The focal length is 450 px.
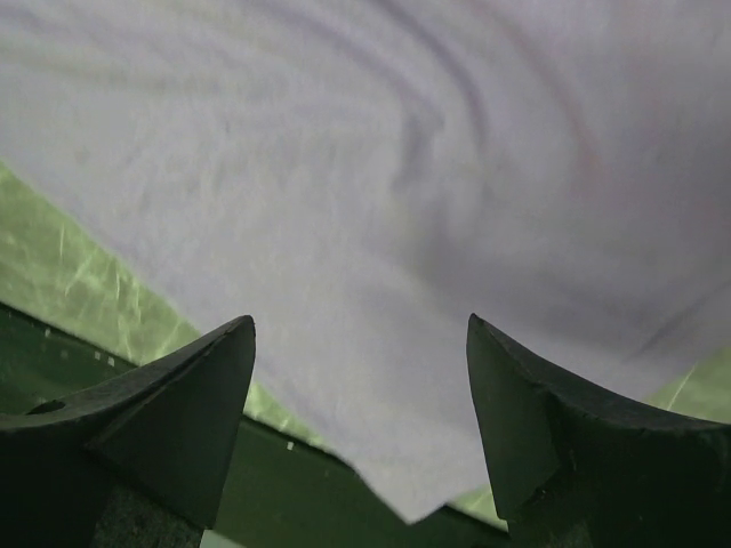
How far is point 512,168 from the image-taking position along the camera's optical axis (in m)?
0.170

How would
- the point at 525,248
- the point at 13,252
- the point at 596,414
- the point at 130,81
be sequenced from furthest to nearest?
the point at 13,252
the point at 130,81
the point at 525,248
the point at 596,414

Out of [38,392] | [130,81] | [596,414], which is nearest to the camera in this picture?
[596,414]

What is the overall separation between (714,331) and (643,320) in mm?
25

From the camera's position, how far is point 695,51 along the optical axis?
14.0 cm

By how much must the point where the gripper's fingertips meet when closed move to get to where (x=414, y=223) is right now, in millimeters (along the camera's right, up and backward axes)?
(22, 39, -42)

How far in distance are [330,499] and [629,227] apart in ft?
0.740

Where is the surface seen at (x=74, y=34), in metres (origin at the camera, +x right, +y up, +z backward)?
(-0.140, 0.110, -0.206)

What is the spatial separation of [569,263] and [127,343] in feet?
0.848

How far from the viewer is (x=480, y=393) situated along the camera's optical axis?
0.127 metres

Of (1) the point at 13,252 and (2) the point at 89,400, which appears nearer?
(2) the point at 89,400

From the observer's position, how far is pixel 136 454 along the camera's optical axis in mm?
76

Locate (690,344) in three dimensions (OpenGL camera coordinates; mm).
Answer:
(124, -28, -174)

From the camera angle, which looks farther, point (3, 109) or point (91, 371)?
point (91, 371)

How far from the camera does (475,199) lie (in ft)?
0.587

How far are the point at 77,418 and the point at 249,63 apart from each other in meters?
0.162

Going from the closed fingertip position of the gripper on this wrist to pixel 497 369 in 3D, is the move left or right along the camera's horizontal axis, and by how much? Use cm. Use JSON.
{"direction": "right", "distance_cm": 3.5}

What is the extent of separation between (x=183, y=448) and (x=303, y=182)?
13.0 centimetres

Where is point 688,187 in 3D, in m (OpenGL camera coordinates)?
(0.109, 0.029, -0.154)

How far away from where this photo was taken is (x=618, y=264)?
171mm

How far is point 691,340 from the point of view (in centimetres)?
17.4

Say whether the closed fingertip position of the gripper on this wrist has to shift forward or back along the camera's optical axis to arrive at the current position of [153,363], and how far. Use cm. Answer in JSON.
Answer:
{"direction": "back", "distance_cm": 4.8}

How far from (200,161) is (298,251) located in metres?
0.063

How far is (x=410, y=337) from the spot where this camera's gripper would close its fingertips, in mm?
69

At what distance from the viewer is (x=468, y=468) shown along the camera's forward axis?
23.3 cm

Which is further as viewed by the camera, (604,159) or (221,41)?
(221,41)

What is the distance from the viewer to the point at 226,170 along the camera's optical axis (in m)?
0.209
